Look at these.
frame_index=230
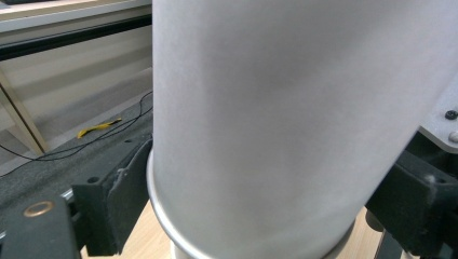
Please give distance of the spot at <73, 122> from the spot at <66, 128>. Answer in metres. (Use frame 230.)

About 0.07 m apart.

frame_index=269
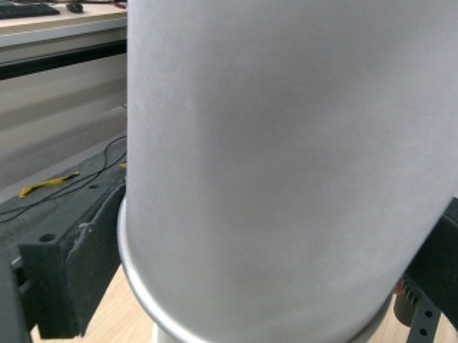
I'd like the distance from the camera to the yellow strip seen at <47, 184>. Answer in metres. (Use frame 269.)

Close to 1.54 m.

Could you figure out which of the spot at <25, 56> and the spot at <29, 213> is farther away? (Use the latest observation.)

The spot at <29, 213>, it's more distant.

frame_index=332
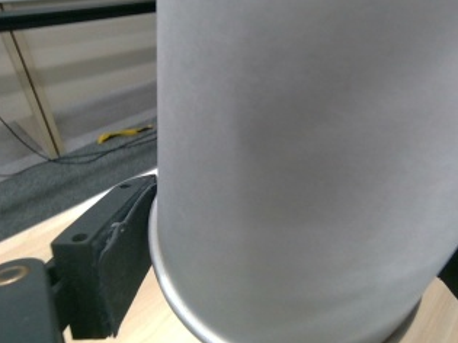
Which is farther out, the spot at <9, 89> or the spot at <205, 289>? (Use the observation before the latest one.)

The farther one is the spot at <9, 89>.

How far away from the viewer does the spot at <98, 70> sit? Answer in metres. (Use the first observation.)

It's roughly 1.47 m from the lens.

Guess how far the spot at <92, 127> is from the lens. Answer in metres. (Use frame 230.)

About 1.54 m.

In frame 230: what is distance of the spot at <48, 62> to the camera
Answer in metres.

Maybe 1.19 m.

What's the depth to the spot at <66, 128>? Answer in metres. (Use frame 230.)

It's about 1.51 m away.

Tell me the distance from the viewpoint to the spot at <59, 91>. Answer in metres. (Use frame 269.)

About 1.47 m.

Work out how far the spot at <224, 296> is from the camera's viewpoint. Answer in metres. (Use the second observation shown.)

That's 0.07 m.

